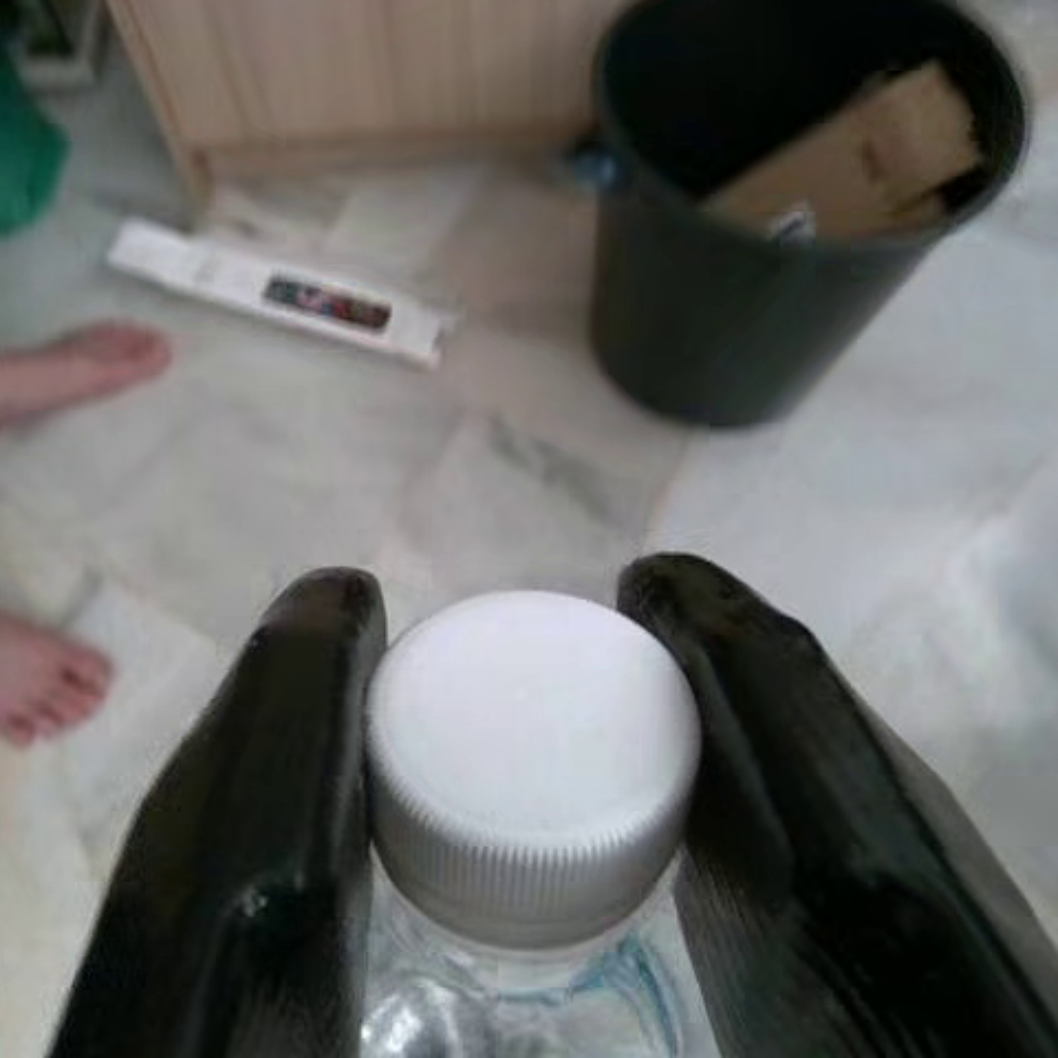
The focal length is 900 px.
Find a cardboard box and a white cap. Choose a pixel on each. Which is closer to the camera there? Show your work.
Cardboard box: pixel (865, 170), depth ≈ 72.5 cm
White cap: pixel (532, 721), depth ≈ 7.6 cm
Compare the depths: 7.6 < 72.5
Closer: white cap
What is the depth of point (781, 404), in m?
0.82
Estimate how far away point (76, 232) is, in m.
0.99
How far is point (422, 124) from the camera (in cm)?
92.2
